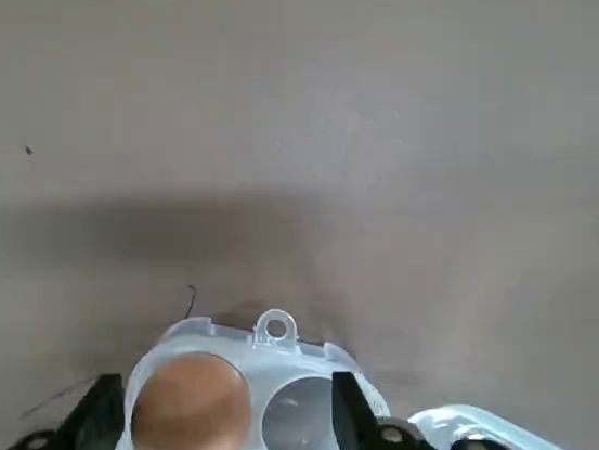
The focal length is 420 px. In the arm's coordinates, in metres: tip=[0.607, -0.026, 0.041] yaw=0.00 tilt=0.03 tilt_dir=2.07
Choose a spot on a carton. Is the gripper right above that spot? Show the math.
Carton: at (263, 406)
Spot straight below the gripper: (230, 380)
Offset right in the picture ≈ 0.012 m
Offset up in the picture ≈ -0.011 m
Picture right, in the arm's axes = (cos(yaw), sin(yaw)) = (cos(0.00), sin(0.00)) = (1.000, 0.000)
Picture up, in the arm's axes = (-sin(yaw), cos(yaw)) = (0.000, 1.000)
Move = offset right × picture right + offset up × picture up = 0.012 × (1.000, 0.000) + (-0.011) × (0.000, 1.000) = (0.012, -0.011) m
Target = tip + move = (0.607, -0.026) + (0.012, -0.011) = (0.619, -0.037) m
Distance to move = √(0.012² + (-0.011)²) = 0.016 m
Lined up (within 0.02 m)? 0.016 < 0.02, so yes
